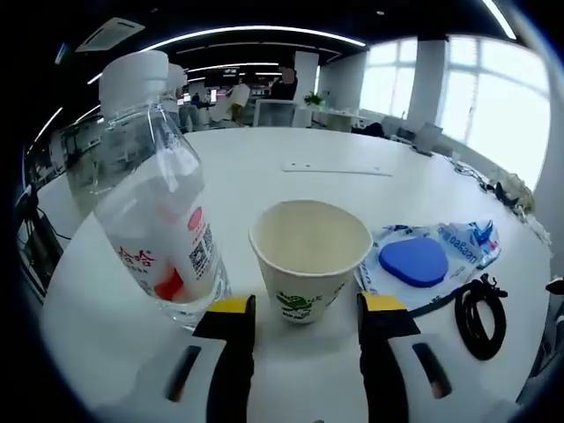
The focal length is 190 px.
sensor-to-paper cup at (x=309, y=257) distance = 14 cm.
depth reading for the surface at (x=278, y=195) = 31 cm.
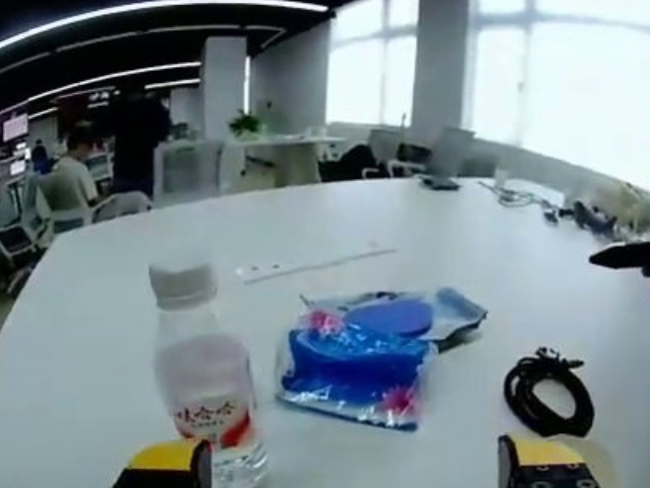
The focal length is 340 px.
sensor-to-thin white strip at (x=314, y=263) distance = 57 cm.
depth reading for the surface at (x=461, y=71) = 258 cm.
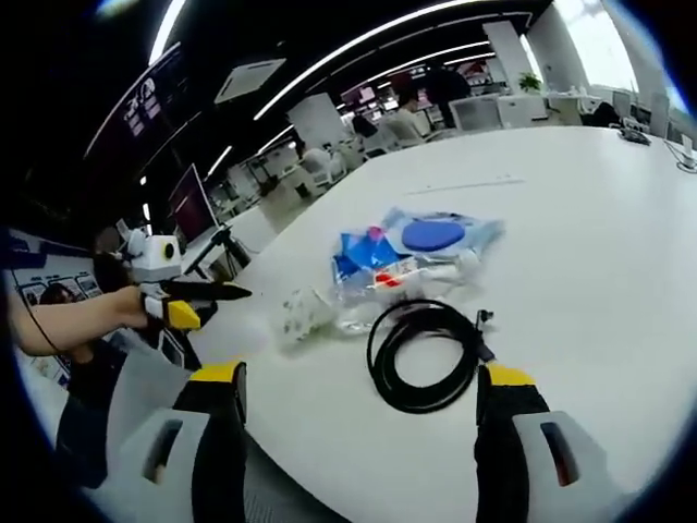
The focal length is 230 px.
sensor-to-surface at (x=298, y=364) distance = 27 cm.
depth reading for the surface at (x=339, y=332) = 29 cm.
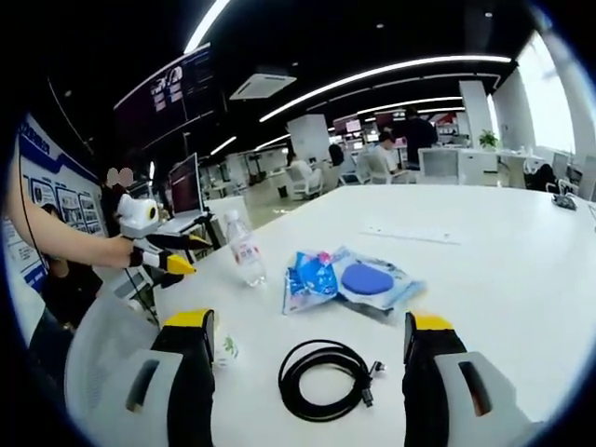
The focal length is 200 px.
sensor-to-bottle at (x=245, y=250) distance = 40 cm.
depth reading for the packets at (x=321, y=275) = 37 cm.
